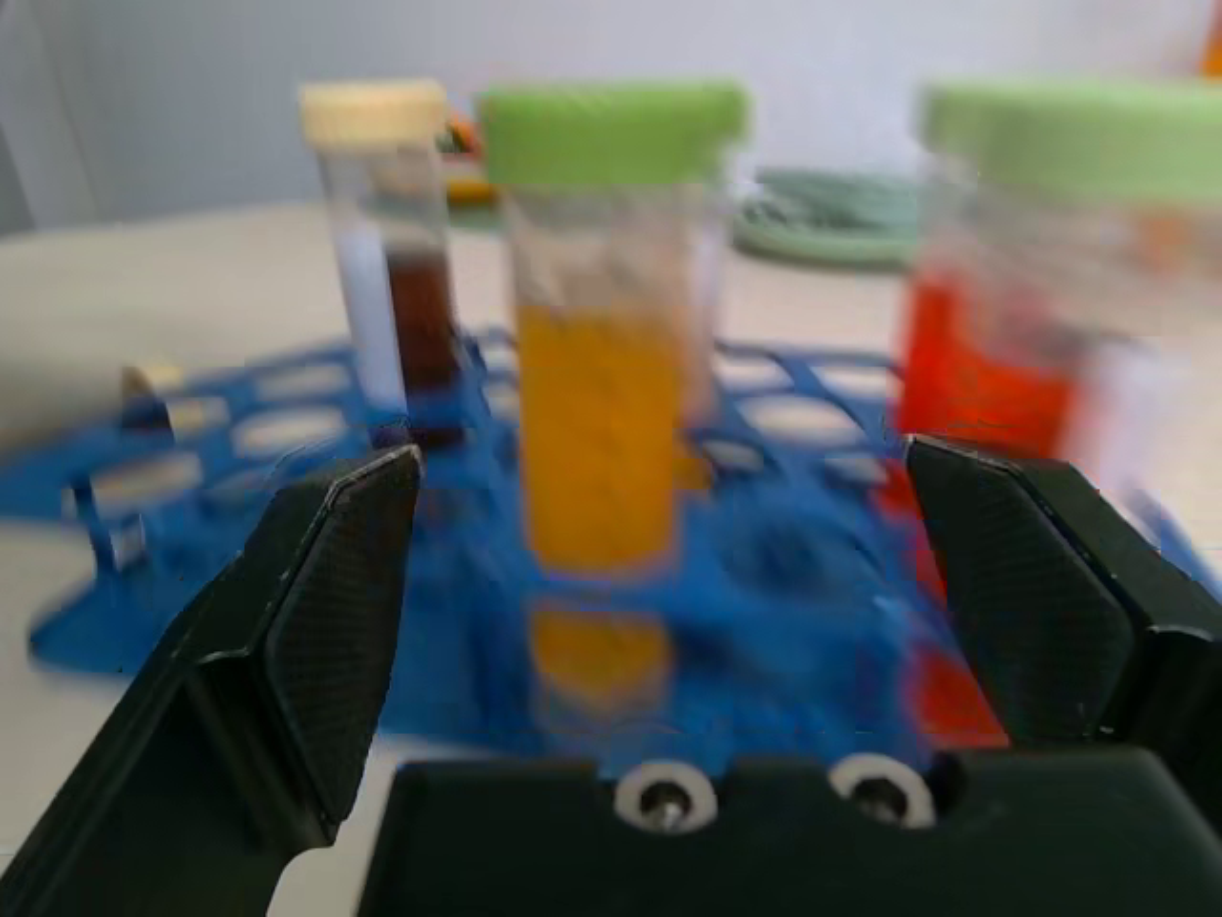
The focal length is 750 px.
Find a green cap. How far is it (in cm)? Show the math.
Pixel: (634, 132)
Endpoints: (612, 84), (614, 183)
Span in pixels = sqrt((614 - 612)^2 + (183 - 84)^2) = 99 px
Real span: about 1.2 cm
Depth = focal length * real span / span in pixels = 750 * 1.2 / 99 = 9.1 cm
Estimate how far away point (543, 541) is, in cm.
12.9
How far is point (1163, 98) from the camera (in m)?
0.08
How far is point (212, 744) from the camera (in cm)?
5.9
